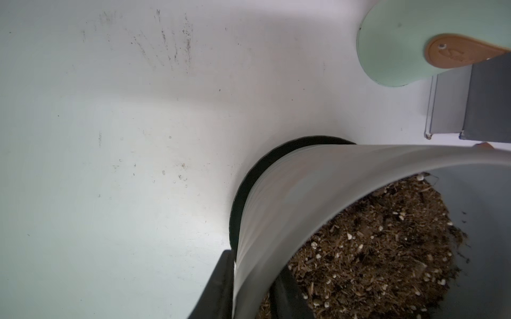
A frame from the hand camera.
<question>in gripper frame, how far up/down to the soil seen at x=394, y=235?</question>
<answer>The TCP, moving up or down in the end effector's frame to center on the soil seen at x=394, y=235, needs to go 5.6 centimetres down.</answer>
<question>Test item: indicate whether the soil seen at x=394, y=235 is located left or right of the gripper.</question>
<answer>To reach the soil seen at x=394, y=235, the hand has to go right.</answer>
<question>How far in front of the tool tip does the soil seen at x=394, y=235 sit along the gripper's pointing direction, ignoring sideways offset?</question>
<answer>Counting only the direction the gripper points, the soil seen at x=394, y=235 is ahead of the jaw tips by 6.2 centimetres.</answer>
